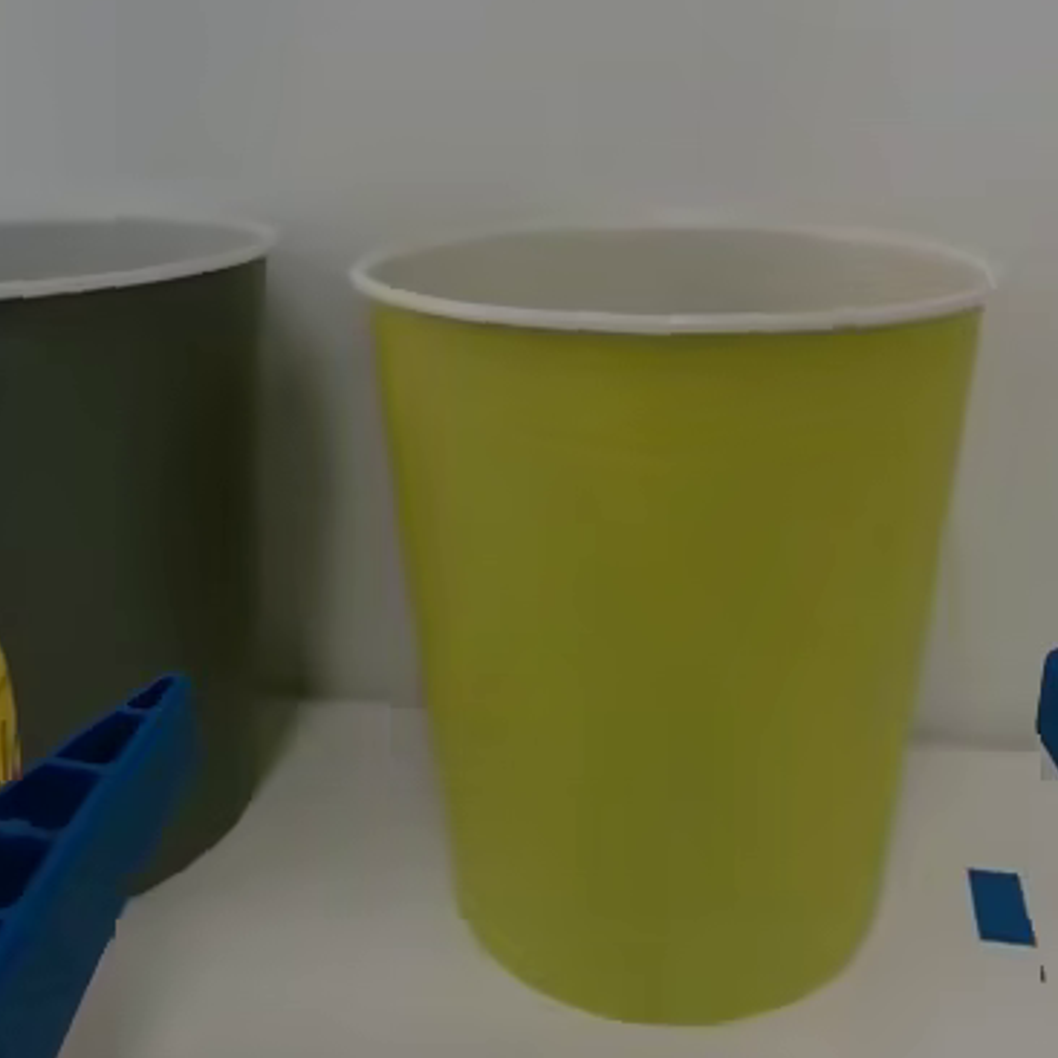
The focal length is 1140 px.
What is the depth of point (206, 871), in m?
0.420
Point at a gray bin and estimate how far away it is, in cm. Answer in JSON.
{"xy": [91, 510], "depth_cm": 35.7}
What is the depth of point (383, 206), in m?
0.470
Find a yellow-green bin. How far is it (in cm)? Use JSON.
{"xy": [680, 628], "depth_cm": 30.7}
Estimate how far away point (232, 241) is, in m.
0.462
